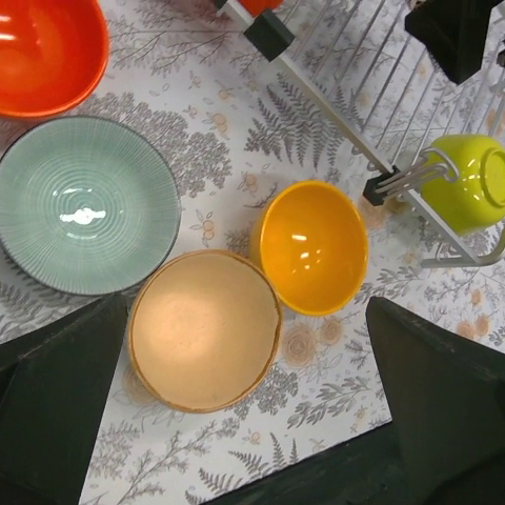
Edge to edge, the mint bowl located at 84,203 spans 11.1 cm.
Comparing the mint bowl located at 84,203 with the beige bowl located at 206,329, the object at greater depth is the beige bowl.
The distance from the yellow bowl located at 312,247 to the mint bowl located at 84,203 is 19.8 cm.
